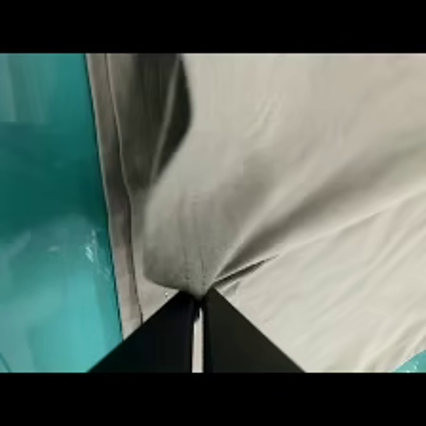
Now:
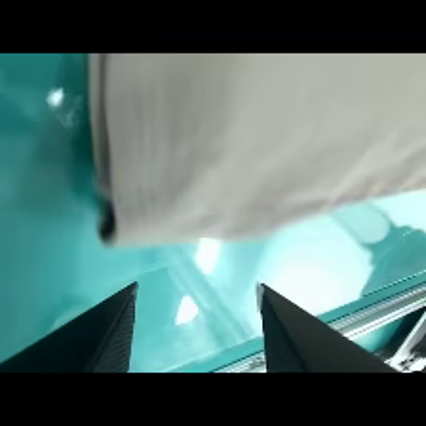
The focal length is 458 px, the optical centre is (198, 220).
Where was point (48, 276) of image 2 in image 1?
out of view
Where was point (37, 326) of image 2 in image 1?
out of view
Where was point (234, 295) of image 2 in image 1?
out of view
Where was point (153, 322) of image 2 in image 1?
out of view
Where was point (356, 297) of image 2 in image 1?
out of view
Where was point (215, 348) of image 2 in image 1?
out of view
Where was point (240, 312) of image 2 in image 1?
out of view
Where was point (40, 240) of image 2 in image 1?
out of view
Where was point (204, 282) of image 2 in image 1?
out of view
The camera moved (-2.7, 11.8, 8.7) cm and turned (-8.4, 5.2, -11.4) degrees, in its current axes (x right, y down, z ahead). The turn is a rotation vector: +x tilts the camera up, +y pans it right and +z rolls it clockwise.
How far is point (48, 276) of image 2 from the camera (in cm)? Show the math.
Match in image 1: out of view, so can't triangulate
Estimated depth ~ 23.7 cm
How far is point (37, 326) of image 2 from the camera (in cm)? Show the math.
Match in image 1: out of view, so can't triangulate
Estimated depth ~ 25.5 cm
